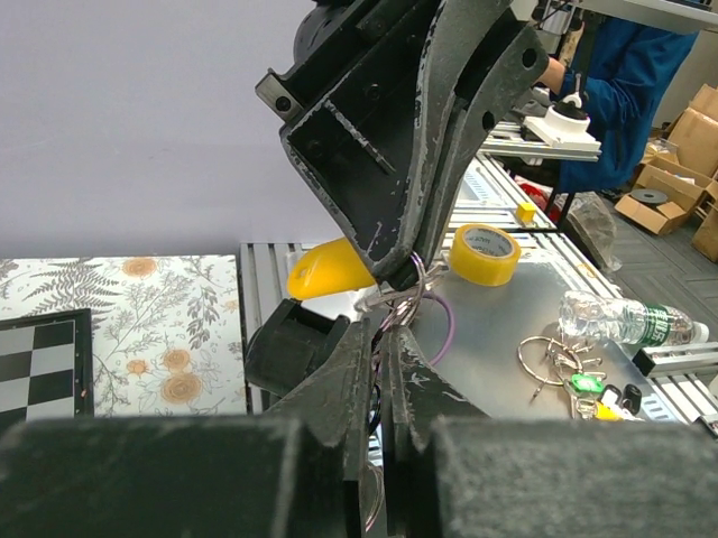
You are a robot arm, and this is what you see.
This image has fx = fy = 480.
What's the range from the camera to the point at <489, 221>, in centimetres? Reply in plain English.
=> The distance from the camera to the point at <489, 221> is 89.3 cm.
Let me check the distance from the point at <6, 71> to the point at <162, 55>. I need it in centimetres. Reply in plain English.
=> The distance of the point at <6, 71> from the point at <162, 55> is about 15.6 cm.
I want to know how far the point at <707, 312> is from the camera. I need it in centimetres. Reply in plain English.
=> From the lens, the point at <707, 312> is about 221.3 cm away.
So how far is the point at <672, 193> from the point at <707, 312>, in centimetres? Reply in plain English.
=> A straight line from the point at <672, 193> to the point at <707, 312> would be 103.8 cm long.
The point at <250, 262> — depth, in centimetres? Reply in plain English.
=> Measured from the camera, the point at <250, 262> is 69.4 cm away.
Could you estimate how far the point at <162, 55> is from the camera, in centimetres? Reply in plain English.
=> The point at <162, 55> appears at a camera distance of 55.5 cm.
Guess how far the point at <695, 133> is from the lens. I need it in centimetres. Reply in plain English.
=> In this image, the depth of the point at <695, 133> is roughly 309.1 cm.
